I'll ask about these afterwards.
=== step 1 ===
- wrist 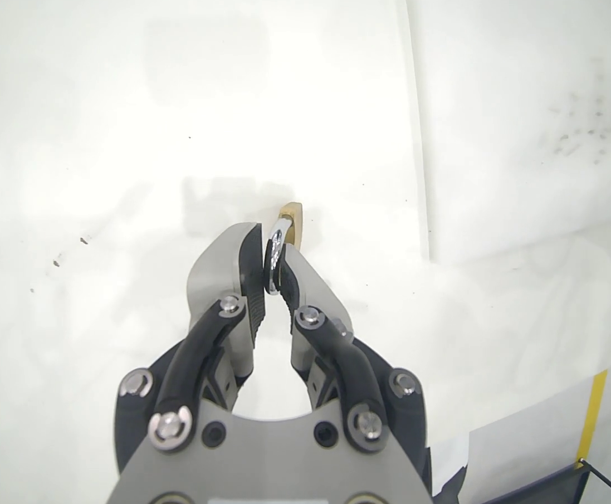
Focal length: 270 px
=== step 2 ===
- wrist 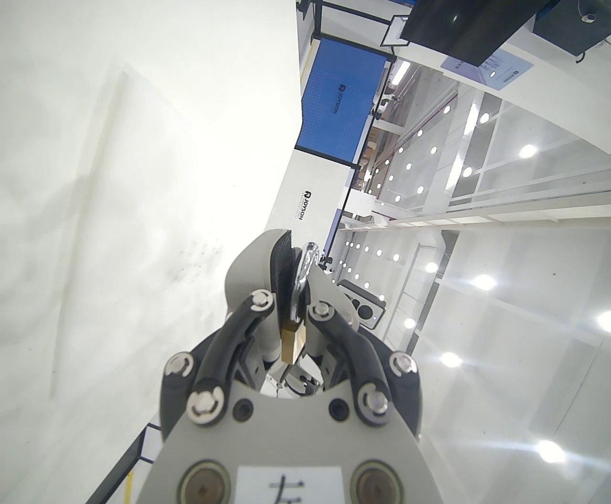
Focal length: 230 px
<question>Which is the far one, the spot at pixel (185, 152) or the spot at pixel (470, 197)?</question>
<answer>the spot at pixel (470, 197)</answer>
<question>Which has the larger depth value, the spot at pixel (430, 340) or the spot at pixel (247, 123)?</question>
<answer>the spot at pixel (430, 340)</answer>
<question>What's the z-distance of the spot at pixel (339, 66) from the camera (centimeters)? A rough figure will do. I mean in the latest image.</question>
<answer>273 cm</answer>
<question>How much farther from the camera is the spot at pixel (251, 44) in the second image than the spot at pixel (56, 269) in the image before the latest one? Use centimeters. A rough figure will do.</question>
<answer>5 cm</answer>
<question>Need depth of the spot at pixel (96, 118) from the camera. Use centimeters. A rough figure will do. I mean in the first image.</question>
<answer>13 cm</answer>
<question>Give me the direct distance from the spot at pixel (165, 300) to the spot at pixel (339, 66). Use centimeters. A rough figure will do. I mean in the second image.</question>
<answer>350 cm</answer>
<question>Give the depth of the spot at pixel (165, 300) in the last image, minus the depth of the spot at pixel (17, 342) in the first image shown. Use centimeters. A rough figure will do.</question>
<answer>7 cm</answer>
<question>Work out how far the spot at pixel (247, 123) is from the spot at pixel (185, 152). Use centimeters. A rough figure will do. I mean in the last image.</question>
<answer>12 cm</answer>
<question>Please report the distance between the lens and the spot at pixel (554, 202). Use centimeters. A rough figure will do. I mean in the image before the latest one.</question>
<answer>21 cm</answer>
